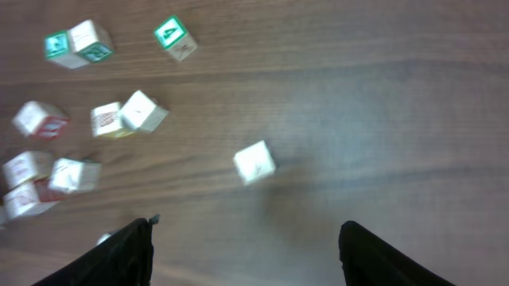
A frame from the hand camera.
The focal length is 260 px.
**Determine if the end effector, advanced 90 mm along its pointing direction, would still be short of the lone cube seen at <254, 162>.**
Yes

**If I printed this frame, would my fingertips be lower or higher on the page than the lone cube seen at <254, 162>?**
Lower

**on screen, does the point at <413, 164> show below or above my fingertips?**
Above

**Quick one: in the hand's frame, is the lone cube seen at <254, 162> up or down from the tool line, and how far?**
Down: 44 mm

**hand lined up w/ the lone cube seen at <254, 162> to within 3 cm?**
No

